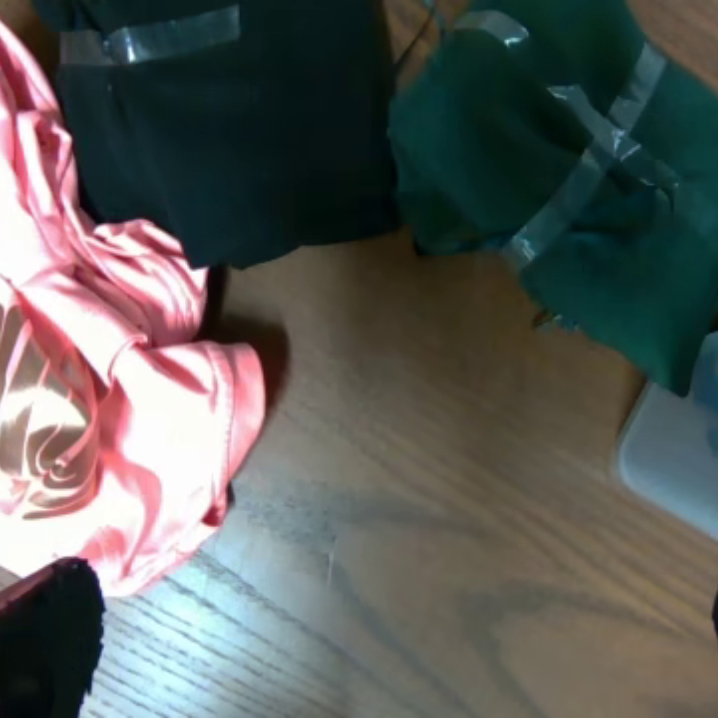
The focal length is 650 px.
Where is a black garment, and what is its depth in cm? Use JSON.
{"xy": [234, 150], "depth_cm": 24.7}
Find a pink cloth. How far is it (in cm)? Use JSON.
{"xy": [60, 421], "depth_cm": 22.1}
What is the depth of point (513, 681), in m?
0.302
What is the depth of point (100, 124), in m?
0.252
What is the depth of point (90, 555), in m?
0.261
